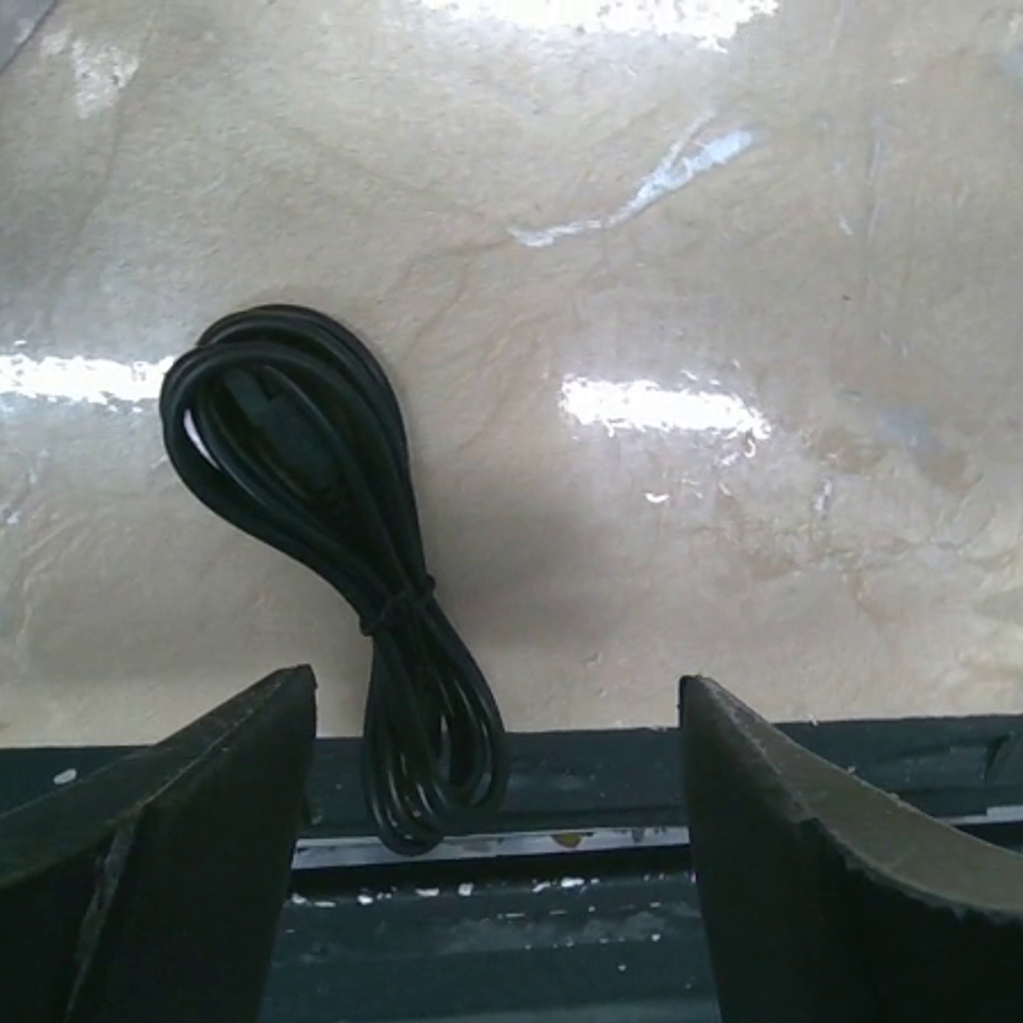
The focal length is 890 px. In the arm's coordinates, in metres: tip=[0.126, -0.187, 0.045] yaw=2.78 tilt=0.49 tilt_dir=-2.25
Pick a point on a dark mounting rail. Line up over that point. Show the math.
Dark mounting rail: at (551, 958)
Spot straight below the gripper: (470, 604)
Error right in the image ≈ 0.019 m
Error up in the image ≈ -0.100 m
Image right, in the arm's axes = (cos(yaw), sin(yaw)) = (cos(2.78), sin(2.78)) = (-0.935, 0.354)
Image up, in the arm's axes = (-sin(yaw), cos(yaw)) = (-0.354, -0.935)
Move = error right * image right + error up * image up = 0.019 * (-0.935, 0.354) + (-0.100) * (-0.354, -0.935) = (0.018, 0.100) m
New position = tip + move = (0.126, -0.187) + (0.018, 0.100) = (0.144, -0.087) m
Distance to move = sqrt(0.018^2 + 0.100^2) = 0.102 m
Lined up to begin with (within 0.02 m)? 0.102 >= 0.02, so no
